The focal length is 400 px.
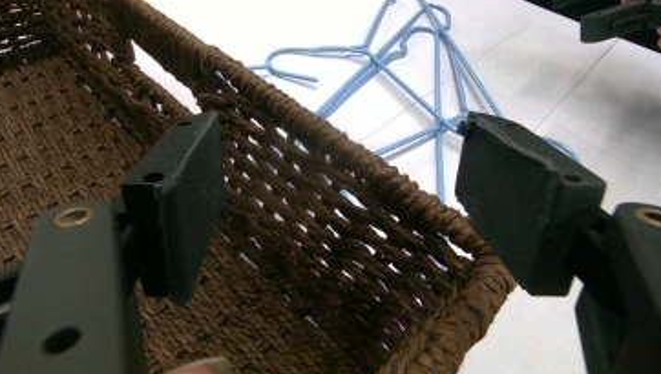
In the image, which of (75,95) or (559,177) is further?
(75,95)

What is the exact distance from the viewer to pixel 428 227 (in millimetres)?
127

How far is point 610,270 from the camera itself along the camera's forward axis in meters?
0.07

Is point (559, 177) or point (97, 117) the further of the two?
point (97, 117)

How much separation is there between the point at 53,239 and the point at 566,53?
536 millimetres

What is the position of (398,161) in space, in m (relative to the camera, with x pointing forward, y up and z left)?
(0.306, 0.020, -0.052)

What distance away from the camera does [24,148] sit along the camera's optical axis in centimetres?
25.5

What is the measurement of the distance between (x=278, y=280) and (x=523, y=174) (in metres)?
0.16

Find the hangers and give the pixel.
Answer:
[404, 57]

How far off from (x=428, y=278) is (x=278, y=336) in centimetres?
10.1

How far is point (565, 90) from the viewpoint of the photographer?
40.9 centimetres

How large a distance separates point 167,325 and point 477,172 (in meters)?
0.17

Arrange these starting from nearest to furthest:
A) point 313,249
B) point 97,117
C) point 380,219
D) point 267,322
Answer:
point 380,219
point 313,249
point 267,322
point 97,117

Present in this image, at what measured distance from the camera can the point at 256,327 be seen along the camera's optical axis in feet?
0.67

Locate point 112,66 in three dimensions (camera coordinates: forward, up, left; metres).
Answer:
(0.244, 0.077, 0.139)

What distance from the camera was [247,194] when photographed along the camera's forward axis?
19.6 cm

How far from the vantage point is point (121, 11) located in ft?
0.67

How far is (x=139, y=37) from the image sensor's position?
0.675 ft
